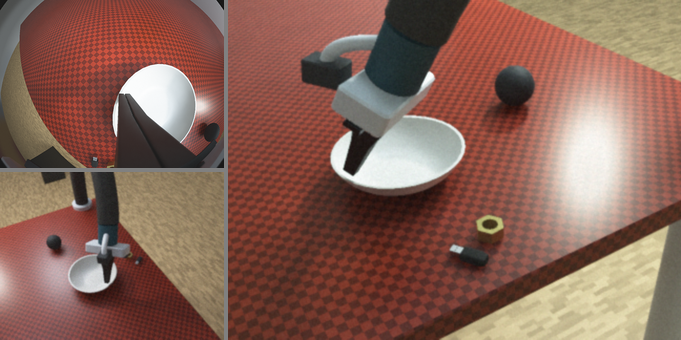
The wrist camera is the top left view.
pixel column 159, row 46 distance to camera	0.151 metres
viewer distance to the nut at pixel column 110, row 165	0.114 metres
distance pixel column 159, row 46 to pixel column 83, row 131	0.240 metres
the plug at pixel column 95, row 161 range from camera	0.119 metres
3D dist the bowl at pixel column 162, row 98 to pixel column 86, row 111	0.146 metres
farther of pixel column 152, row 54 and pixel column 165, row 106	Pixel column 152, row 54
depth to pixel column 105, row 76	0.152 metres
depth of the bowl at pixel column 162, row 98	0.133 metres
